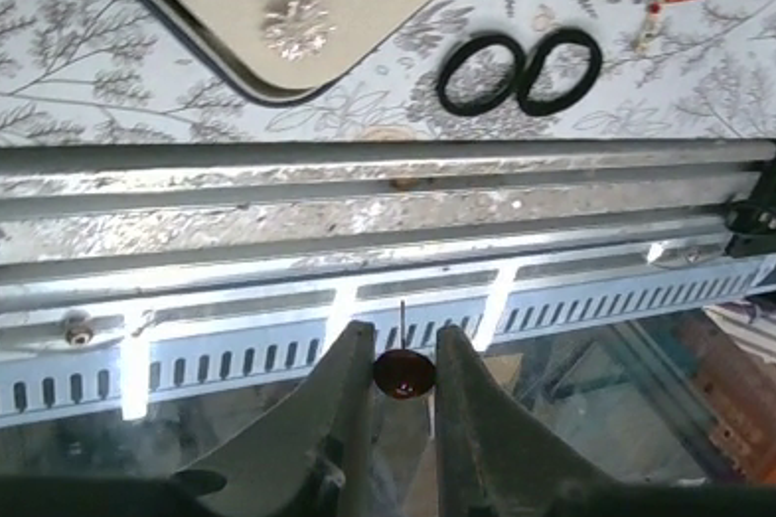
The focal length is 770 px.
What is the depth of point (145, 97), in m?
0.26
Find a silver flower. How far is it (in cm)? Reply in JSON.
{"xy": [297, 24], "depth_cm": 23.3}
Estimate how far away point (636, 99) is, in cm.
37.1
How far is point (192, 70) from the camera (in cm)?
26.5
